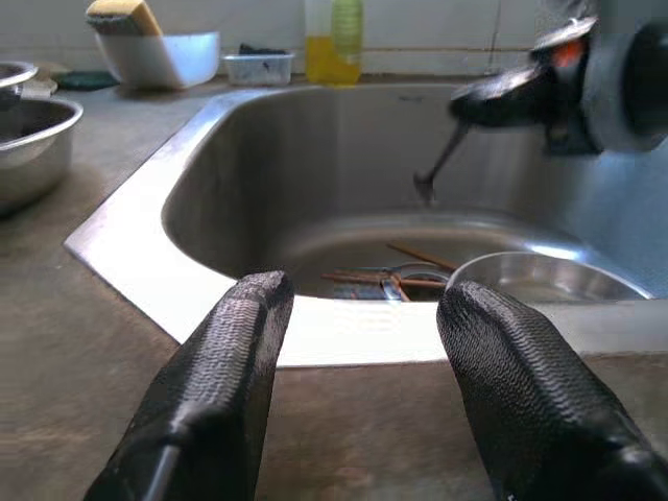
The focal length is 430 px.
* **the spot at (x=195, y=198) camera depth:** 26.5 centimetres
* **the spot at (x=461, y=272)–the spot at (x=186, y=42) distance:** 36.7 centimetres
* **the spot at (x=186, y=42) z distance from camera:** 44.5 centimetres
